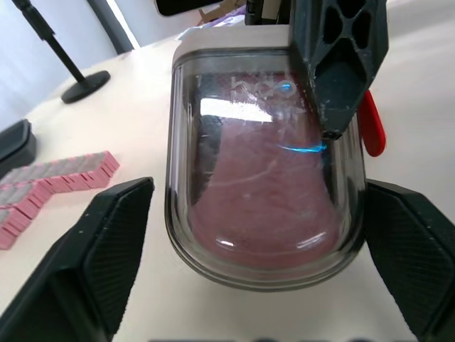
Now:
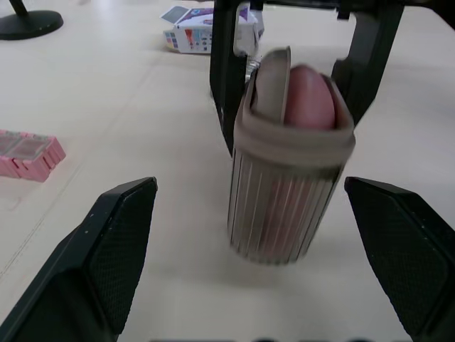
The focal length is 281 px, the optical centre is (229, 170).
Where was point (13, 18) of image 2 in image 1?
[76, 84]
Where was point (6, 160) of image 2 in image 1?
[77, 175]
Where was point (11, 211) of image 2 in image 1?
hidden
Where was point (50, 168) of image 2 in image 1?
[109, 176]
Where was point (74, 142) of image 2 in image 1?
[125, 155]
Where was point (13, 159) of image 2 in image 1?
[81, 173]
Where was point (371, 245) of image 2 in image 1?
on the gripper
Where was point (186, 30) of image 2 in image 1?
hidden
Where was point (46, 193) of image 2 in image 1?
hidden
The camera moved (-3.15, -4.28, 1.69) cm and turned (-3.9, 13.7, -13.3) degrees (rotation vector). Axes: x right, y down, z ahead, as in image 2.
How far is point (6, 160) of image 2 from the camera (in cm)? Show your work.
In image 1: (77, 175)
Lens distortion: too large to triangulate
Depth ~ 19.6 cm
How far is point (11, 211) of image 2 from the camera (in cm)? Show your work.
In image 1: hidden, so can't triangulate
Depth ~ 18.7 cm
